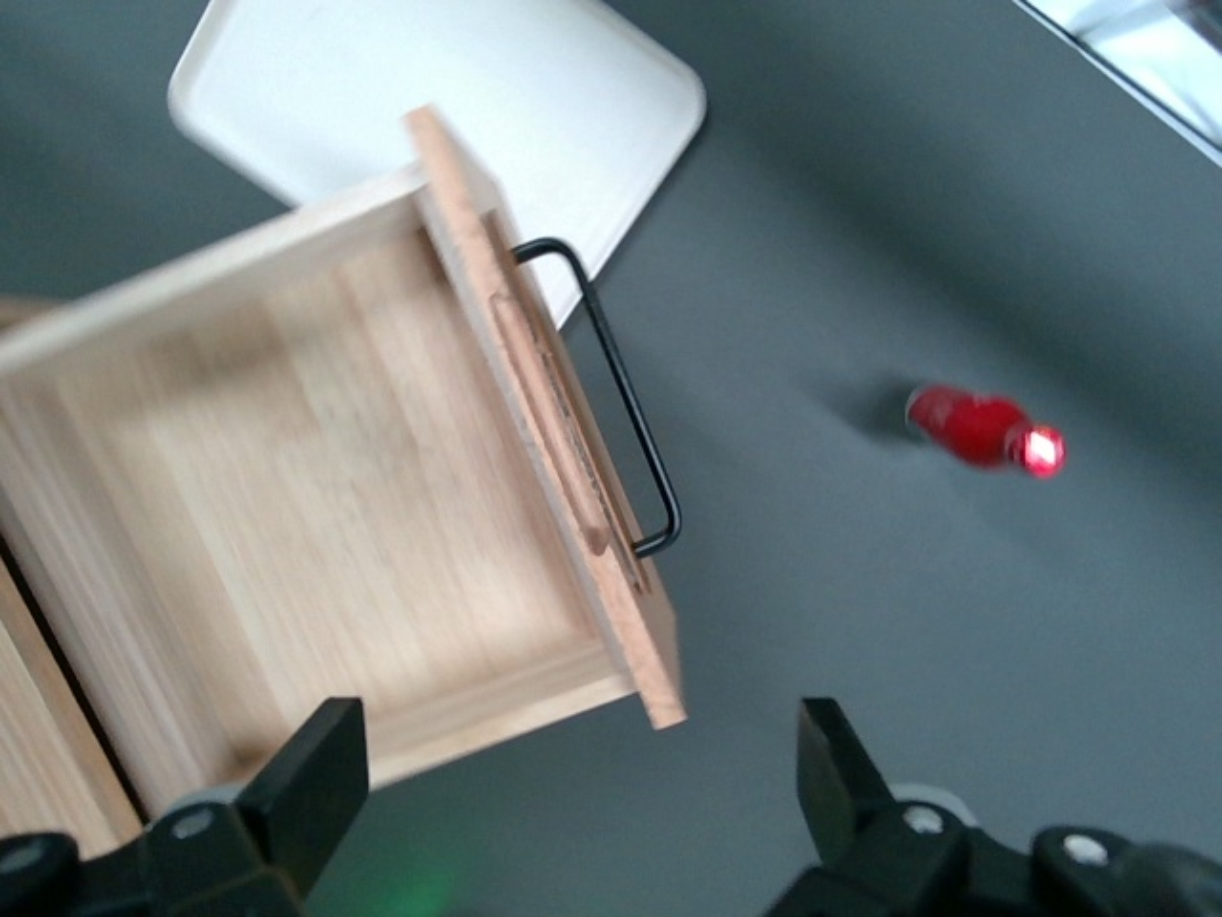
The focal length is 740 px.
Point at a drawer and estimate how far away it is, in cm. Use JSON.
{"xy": [327, 516], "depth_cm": 44.8}
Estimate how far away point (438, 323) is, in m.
0.428
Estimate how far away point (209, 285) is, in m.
0.378
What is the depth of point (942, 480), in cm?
62.7
